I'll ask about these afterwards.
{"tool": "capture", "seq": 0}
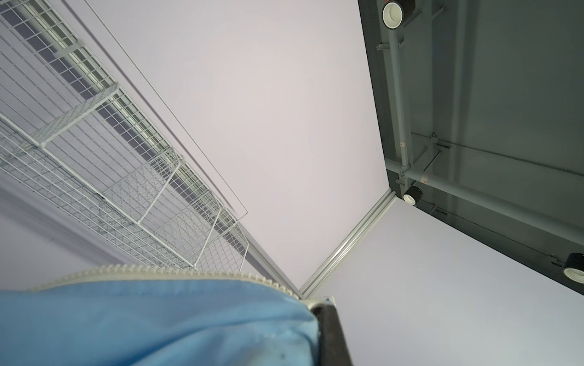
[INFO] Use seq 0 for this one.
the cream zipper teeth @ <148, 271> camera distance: 0.12 m
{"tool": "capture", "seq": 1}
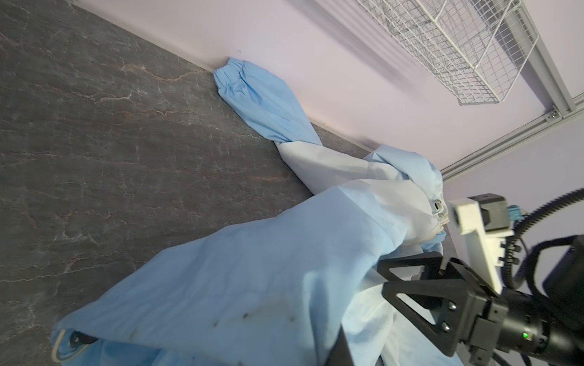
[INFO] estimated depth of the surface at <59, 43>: 0.34 m
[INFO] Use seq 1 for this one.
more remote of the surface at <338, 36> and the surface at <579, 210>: The surface at <579, 210>
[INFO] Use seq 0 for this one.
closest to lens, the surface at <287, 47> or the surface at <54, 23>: The surface at <54, 23>
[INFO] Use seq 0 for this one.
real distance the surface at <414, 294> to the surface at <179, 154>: 0.77 m
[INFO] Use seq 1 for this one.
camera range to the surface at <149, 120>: 0.36 m
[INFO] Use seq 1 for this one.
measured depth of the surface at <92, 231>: 0.27 m
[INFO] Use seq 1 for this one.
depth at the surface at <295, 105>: 0.51 m
